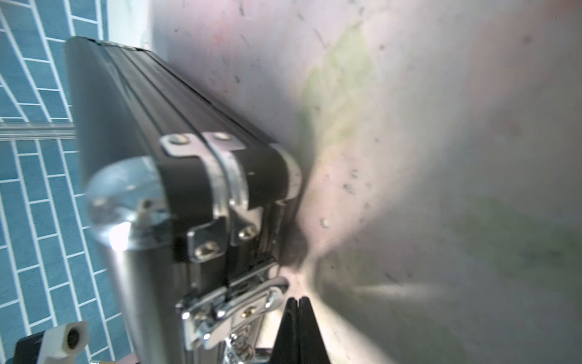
In this picture, how far from the camera is point x=408, y=198? Answer: 0.061 m
how much deeper in the frame is point x=267, y=45 than point x=127, y=155 Answer: 0.033 m
does the camera sit more than 0.06 m from point x=288, y=35 Answer: yep
What distance is there between point x=372, y=225 and the chrome latch at x=239, y=308? Answer: 0.057 m
Depth to the chrome latch at x=239, y=308, please. Answer: 0.078 m
